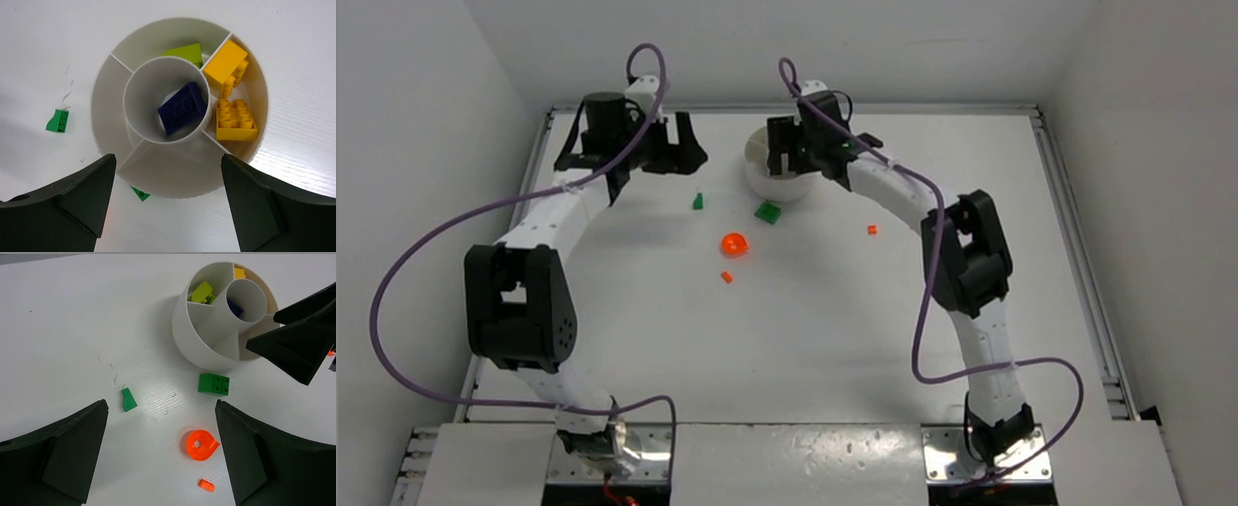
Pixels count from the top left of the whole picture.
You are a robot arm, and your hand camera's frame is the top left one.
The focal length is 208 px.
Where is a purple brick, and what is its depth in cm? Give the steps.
Location: (181, 108)
Opposite edges: (175, 92), (189, 124)
Span in pixels = sqrt((189 - 175)^2 + (124 - 92)^2) = 35 px
Real span: about 3.3 cm
Depth = focal length * real span / span in pixels = 208 * 3.3 / 35 = 19.6 cm
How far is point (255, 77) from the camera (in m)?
0.170
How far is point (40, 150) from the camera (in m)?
0.302
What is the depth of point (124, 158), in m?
0.208
